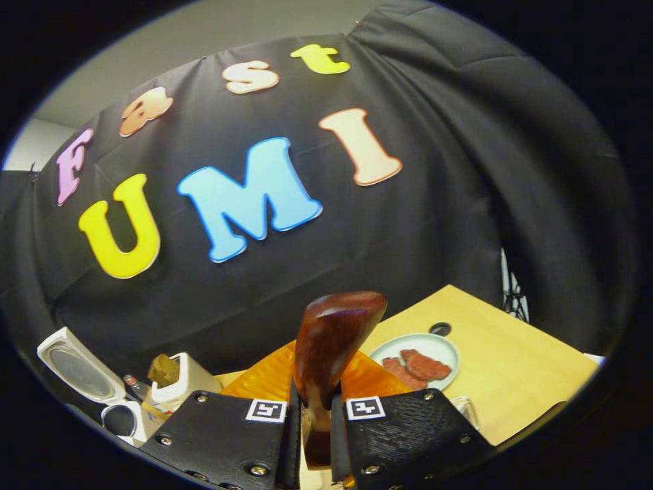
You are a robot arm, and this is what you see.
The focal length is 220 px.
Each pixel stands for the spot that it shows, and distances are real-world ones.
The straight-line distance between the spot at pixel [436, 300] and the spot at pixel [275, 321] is 45.6 cm.
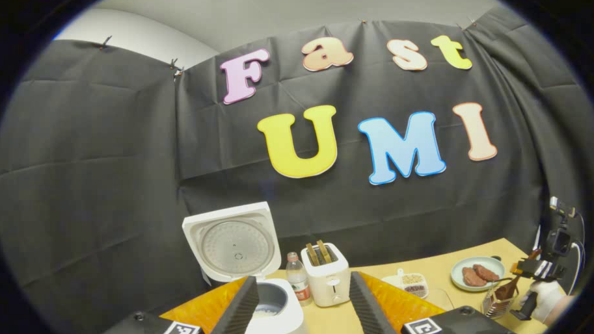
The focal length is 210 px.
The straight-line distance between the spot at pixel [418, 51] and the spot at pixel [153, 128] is 151.1 cm.
